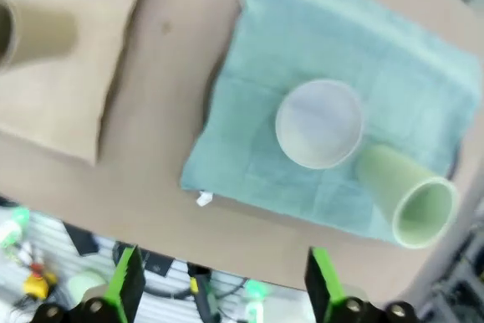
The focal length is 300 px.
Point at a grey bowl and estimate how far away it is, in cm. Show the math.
Position in the image: (318, 123)
Endpoints: (319, 79), (319, 169)
Apparent size = 169 - 79 = 90 px
Physical size ≈ 11.4 cm
Depth = focal length · physical size / apparent size = 300 · 11.4 / 90 = 38.0 cm
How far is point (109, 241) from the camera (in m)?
0.688
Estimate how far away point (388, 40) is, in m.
0.334
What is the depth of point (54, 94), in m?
0.412
